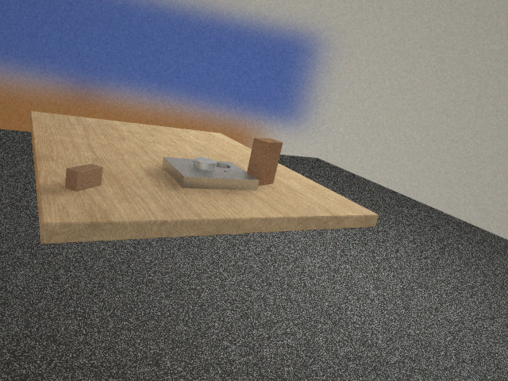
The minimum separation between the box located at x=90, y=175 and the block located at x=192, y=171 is 14.5 centimeters.
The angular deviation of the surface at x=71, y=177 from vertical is 0°.
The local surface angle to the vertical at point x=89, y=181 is 0°.
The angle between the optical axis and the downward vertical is 74°.
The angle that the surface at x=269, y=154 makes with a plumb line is 1°.
